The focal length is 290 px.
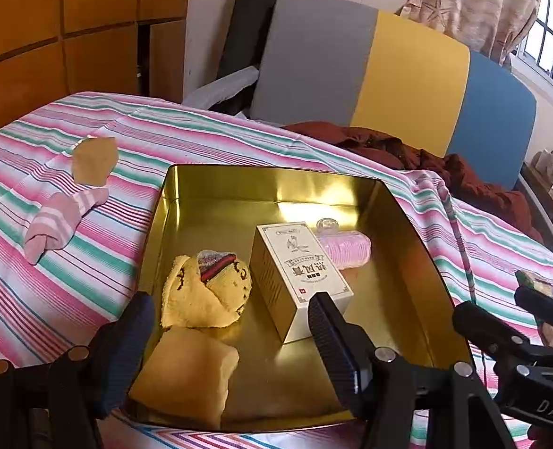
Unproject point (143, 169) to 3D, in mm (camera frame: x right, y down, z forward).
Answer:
(-190, -81, 382)

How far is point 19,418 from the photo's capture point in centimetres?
4.1

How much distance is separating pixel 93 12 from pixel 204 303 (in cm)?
99.2

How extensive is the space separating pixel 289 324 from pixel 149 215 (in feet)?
0.679

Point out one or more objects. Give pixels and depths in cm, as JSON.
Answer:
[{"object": "gold metal tray", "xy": [275, 186], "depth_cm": 35.8}, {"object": "pink hair roller", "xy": [346, 249], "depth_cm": 29.3}, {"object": "pink striped sock", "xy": [63, 219], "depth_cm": 24.3}, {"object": "yellow rolled sock", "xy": [207, 296], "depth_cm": 20.9}, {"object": "white box", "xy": [296, 273], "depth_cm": 22.4}]

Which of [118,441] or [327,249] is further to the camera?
[327,249]

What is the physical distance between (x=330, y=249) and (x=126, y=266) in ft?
0.670

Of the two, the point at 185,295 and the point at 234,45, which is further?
the point at 234,45

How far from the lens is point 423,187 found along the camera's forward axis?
19.80 inches

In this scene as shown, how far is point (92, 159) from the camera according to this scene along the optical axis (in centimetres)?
33.1

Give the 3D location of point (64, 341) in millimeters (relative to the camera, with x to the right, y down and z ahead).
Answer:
(-173, 102, 182)

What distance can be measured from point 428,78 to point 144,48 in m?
1.097

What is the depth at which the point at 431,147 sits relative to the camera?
0.922 metres

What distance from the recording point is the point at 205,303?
0.208m

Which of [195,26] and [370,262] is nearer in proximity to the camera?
[370,262]

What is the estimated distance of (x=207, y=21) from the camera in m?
1.136

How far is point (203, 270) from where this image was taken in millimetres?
215

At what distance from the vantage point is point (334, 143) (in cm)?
68.6
